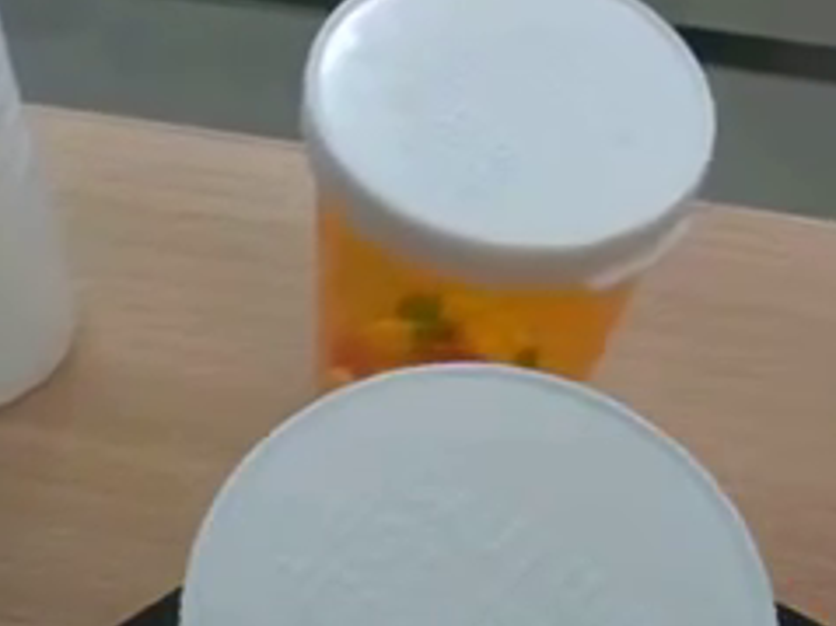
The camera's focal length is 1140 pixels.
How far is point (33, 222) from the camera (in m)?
0.152
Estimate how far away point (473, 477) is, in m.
0.093
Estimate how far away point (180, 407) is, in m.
0.176
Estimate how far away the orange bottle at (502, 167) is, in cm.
11.8
